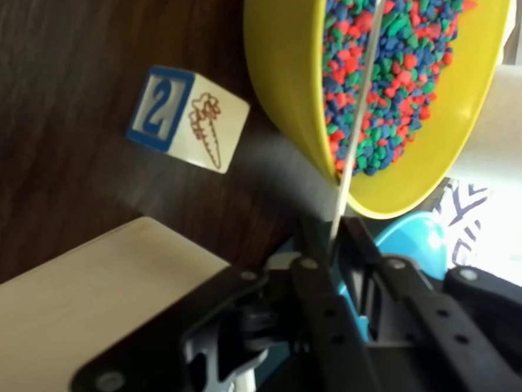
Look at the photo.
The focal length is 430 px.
Question: How much is the width of the wooden block at <190, 115>?
Answer: roughly 1.6 in

